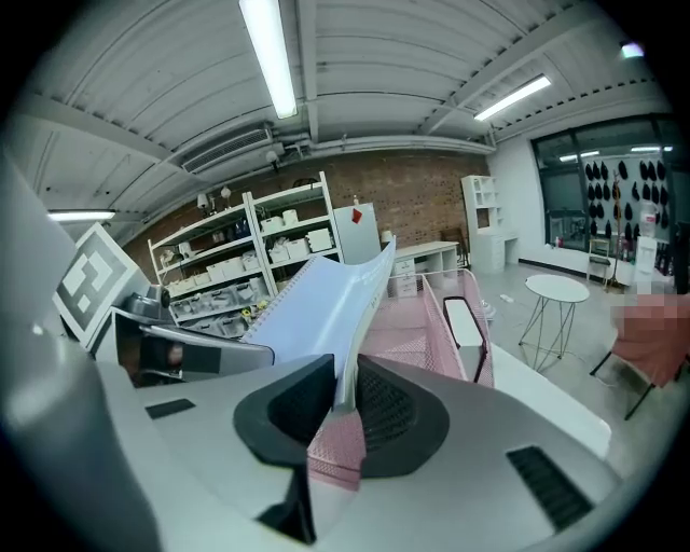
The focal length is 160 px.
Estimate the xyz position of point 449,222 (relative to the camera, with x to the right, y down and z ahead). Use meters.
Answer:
(2.069, -1.020, 2.756)

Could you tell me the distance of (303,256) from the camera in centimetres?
208.5

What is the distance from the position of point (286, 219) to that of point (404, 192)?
6.732ft

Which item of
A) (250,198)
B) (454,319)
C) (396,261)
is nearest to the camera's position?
(454,319)

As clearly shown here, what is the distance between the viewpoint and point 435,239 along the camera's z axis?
2812mm

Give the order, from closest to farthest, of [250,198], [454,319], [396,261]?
[454,319] → [250,198] → [396,261]

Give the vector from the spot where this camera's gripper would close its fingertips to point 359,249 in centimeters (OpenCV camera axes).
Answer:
(23.5, -39.2, 202.6)

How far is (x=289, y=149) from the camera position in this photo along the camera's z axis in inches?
79.69

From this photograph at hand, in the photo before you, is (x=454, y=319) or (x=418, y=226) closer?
(x=454, y=319)

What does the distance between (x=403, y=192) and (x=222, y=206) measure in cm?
309.4

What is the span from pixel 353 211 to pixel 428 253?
4.228 ft

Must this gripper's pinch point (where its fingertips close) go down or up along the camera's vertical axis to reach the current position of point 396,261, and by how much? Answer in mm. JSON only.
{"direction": "up", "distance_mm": 250}

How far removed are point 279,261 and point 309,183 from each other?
106.9cm

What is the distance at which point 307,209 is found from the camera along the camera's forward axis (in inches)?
97.47

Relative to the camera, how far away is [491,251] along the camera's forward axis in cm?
235.4

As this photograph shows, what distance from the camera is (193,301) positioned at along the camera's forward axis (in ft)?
6.394

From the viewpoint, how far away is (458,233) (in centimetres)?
272.9

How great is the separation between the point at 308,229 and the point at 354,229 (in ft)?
2.714

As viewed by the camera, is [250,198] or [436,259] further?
[436,259]

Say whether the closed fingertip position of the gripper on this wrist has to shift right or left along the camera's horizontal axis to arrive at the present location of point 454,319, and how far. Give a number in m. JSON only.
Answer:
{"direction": "right", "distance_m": 0.196}

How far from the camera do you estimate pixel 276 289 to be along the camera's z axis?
207.9 cm

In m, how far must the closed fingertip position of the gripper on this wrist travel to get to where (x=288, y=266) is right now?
2.625

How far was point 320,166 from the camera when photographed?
237.9cm

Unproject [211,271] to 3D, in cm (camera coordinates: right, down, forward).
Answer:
(-182.5, -5.7, 193.1)

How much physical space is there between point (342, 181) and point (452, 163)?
229.3 centimetres

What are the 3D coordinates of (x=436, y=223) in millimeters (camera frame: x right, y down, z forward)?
(1761, -968, 2746)

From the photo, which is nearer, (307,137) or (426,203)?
(307,137)
